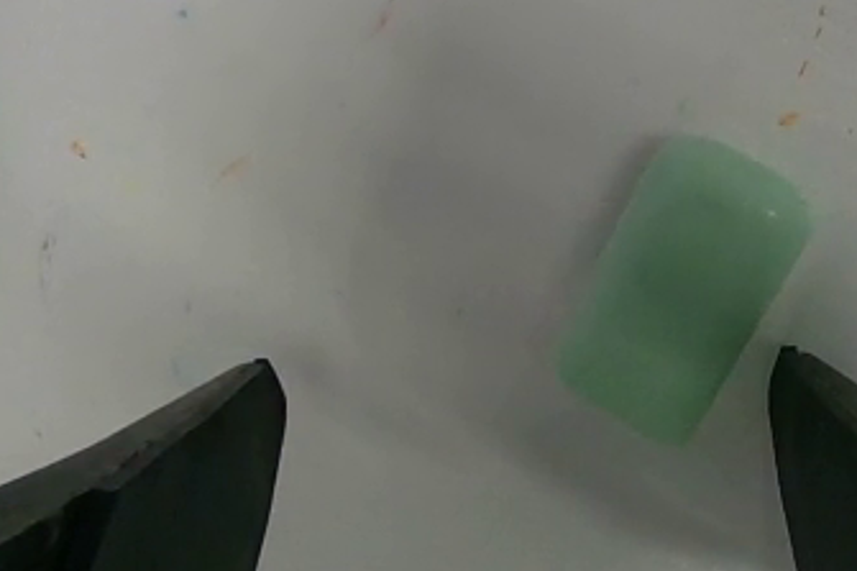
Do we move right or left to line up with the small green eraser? right
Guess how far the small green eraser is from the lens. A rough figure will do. ~6 in
